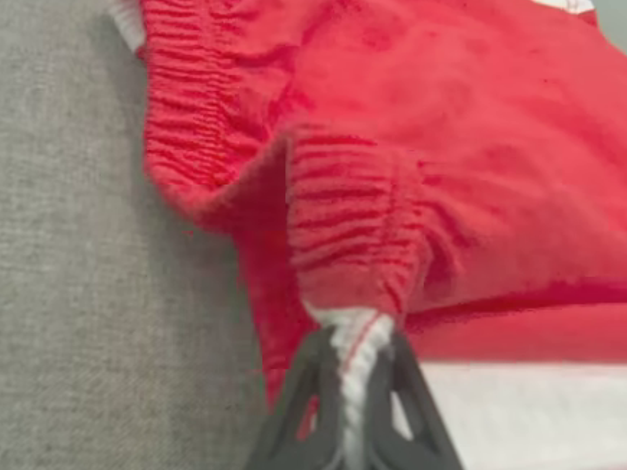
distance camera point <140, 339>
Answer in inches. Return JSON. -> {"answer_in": 5.8}
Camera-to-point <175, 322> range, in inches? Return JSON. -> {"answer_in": 6.0}
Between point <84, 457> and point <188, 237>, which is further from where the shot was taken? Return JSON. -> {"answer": "point <188, 237>"}
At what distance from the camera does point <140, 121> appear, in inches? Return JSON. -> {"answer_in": 7.4}
